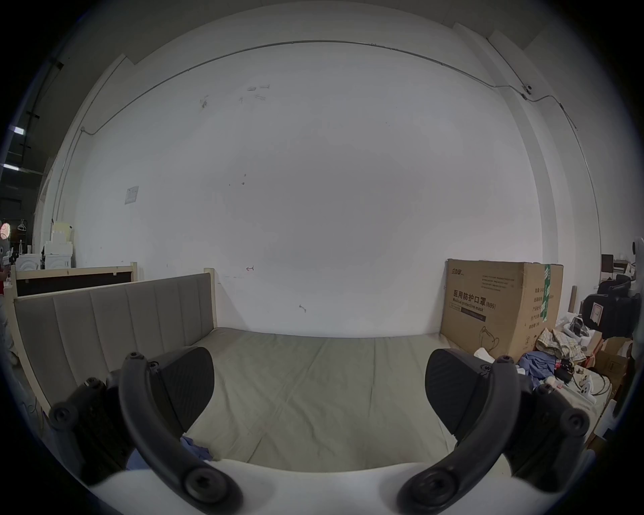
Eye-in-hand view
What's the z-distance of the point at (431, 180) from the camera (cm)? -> 108 centimetres
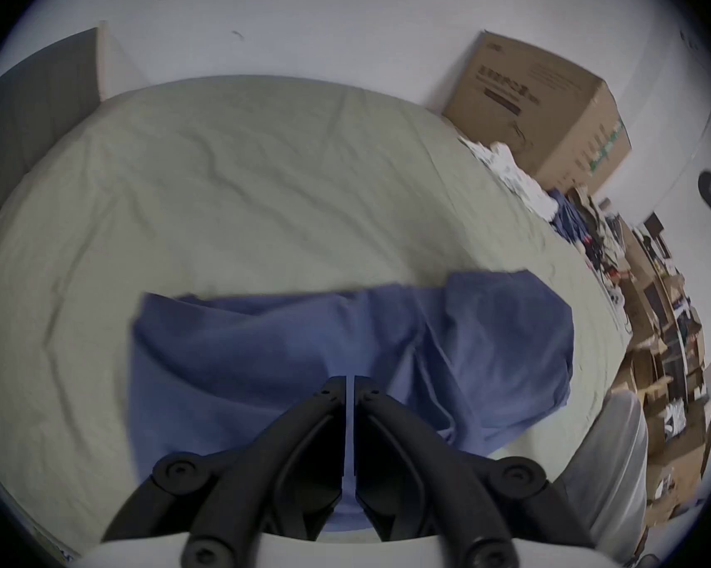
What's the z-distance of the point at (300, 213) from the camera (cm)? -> 24 centimetres
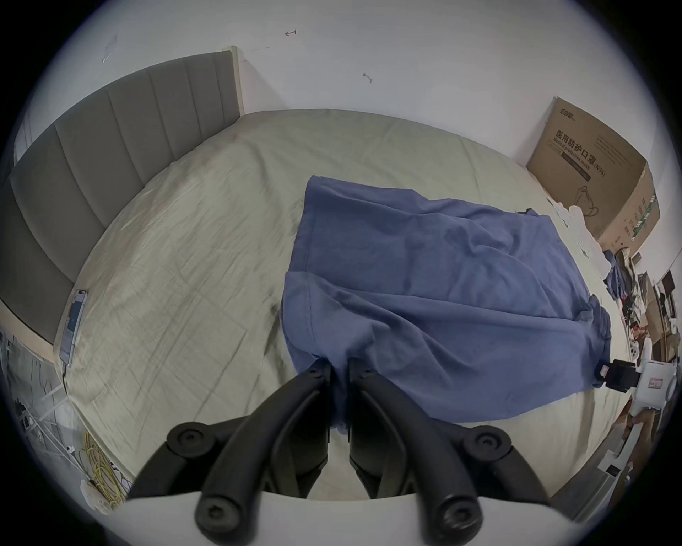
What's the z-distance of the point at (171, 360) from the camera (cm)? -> 15 centimetres
